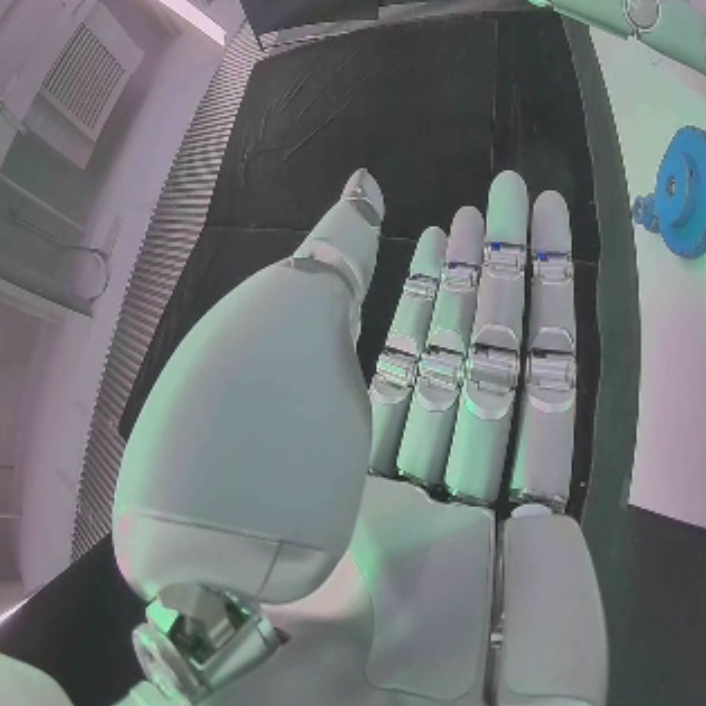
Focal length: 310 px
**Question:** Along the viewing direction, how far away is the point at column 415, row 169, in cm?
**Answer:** 77.9 centimeters

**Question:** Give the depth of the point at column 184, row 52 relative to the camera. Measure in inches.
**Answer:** 64.3 inches

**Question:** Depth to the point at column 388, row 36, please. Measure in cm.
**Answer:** 90.9 centimeters

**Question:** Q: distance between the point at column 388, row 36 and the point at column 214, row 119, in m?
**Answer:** 1.004 meters

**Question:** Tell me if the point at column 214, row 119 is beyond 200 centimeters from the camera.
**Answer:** Nope

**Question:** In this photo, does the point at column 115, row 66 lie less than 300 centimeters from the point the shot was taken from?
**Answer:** Yep

